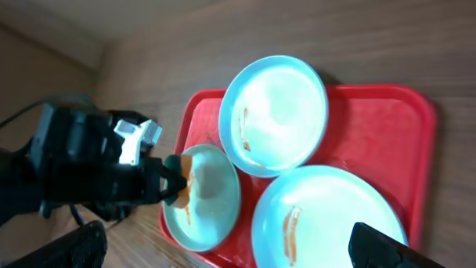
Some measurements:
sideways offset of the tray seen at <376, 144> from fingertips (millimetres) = right 182
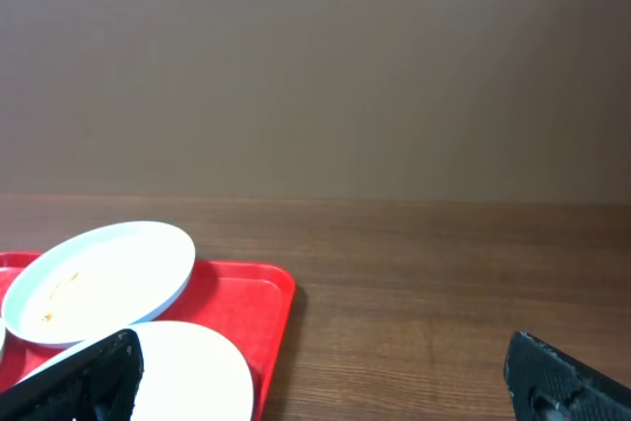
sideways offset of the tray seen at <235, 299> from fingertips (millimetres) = left 93
